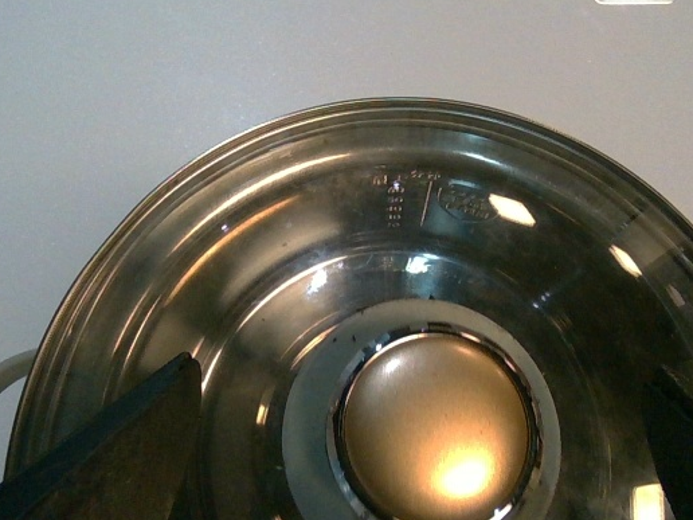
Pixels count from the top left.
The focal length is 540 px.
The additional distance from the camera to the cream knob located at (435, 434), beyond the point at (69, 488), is 3.8 cm.
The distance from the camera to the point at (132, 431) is 8.0 cm.
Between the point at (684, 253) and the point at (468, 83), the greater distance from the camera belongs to the point at (468, 83).
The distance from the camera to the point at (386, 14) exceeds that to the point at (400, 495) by 30.6 cm.
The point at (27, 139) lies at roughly 37.4 cm from the camera.
